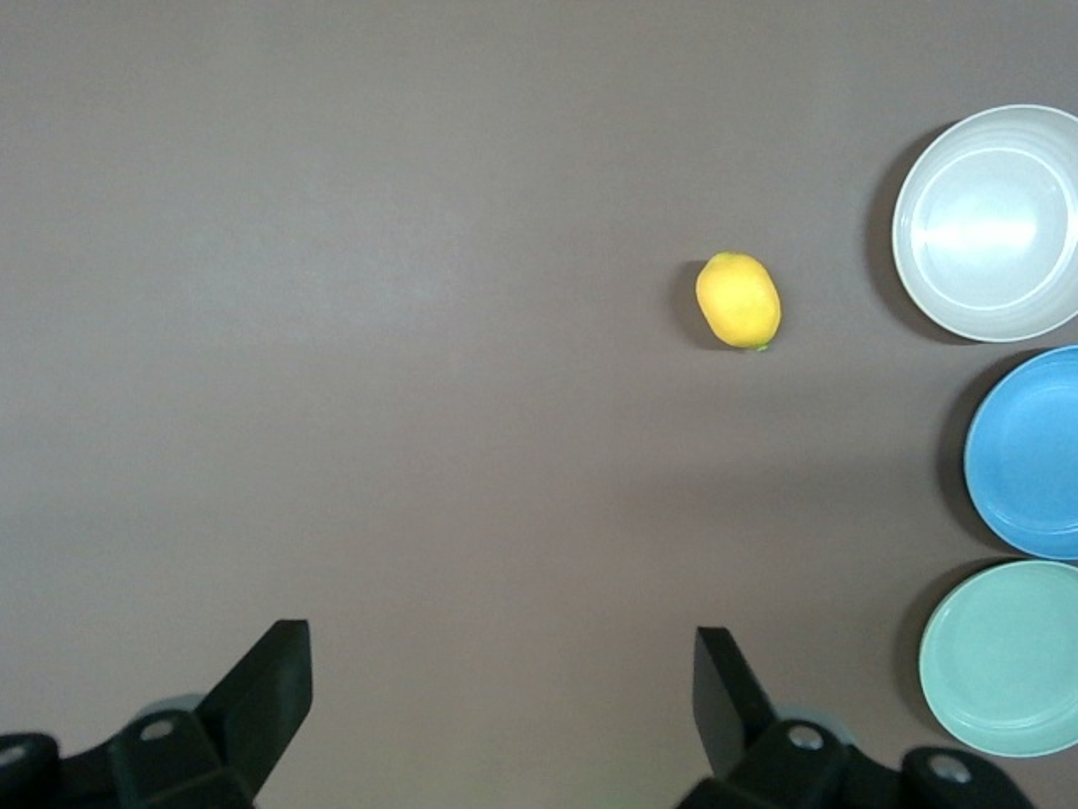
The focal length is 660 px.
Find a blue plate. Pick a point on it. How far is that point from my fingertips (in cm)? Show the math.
Where the fingertips would meet: at (503, 658), depth ≈ 16.4 cm
Blue plate: at (1031, 454), depth ≈ 59.9 cm
Ahead = object depth - fingertip depth = 59.9 - 16.4 = 43.5 cm
Right of the fingertips ≈ 46.1 cm
Down from the fingertips ≈ -2.3 cm
Distance = √(ahead² + right² + down²) = √(43.5² + 46.1² + (-2.3)²) = 63.4 cm
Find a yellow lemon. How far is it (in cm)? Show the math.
Location: (738, 302)
Edge pixels: (716, 253), (763, 348)
Size in pixels = √((763 - 716)² + (348 - 253)²) = 106 px
Actual size ≈ 9.1 cm
Distance = focal length · actual size / size in pixels = 660 · 9.1 / 106 = 56.7 cm
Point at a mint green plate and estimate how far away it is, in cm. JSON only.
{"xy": [1008, 658], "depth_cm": 62.5}
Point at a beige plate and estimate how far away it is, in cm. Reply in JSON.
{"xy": [991, 223], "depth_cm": 57.2}
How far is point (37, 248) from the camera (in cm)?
60.5
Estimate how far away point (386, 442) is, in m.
0.622
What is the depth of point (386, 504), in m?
0.631
